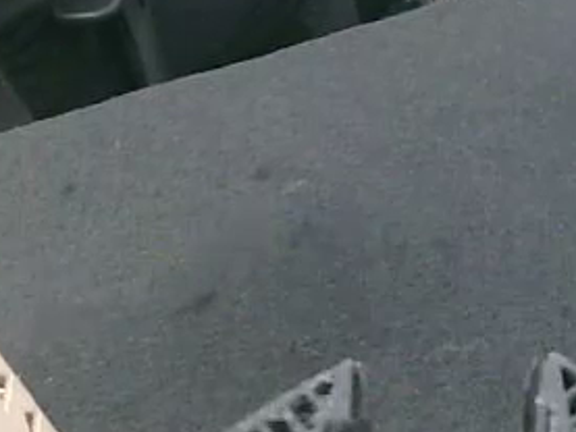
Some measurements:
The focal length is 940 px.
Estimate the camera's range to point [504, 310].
292 mm.
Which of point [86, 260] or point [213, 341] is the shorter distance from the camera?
Point [213, 341].
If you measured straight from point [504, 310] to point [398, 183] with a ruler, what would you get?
75 mm.
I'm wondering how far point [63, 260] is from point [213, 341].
86 mm.
